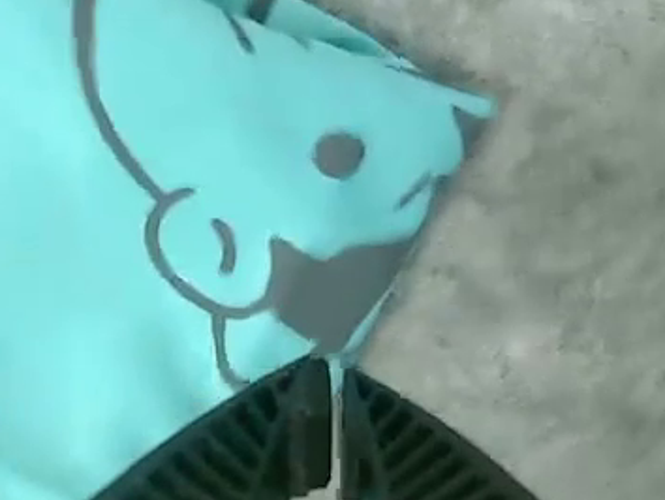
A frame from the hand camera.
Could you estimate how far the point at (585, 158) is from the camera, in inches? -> 6.9 inches, roughly.
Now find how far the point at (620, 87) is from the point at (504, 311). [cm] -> 5.3 centimeters
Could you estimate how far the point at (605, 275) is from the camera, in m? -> I'd estimate 0.182 meters.
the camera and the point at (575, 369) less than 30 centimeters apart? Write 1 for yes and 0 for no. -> 1
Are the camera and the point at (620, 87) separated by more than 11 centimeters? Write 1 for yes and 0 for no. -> 1
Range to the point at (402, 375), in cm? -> Depth: 18.9 centimeters.
